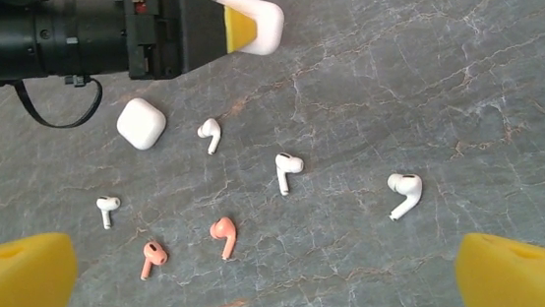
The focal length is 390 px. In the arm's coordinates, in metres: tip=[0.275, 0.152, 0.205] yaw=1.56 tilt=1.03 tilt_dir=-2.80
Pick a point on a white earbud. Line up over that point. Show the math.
White earbud: pixel (407, 185)
Going straight down, the gripper lands at: (414, 283)
Error right in the image ≈ 0.007 m
Error up in the image ≈ 0.059 m
Image right, in the arm's axes = (cos(yaw), sin(yaw)) = (cos(1.56), sin(1.56)) = (0.011, 1.000)
Image up, in the arm's axes = (-sin(yaw), cos(yaw)) = (-1.000, 0.011)
Move = error right · image right + error up · image up = 0.007 · (0.011, 1.000) + 0.059 · (-1.000, 0.011) = (-0.059, 0.008) m
Target = tip + move = (0.275, 0.152) + (-0.059, 0.008) = (0.216, 0.160) m
Distance to move = √((-0.059)² + 0.008²) = 0.060 m
Lined up before moving (within 0.02 m)? 0.060 ≥ 0.02, so no
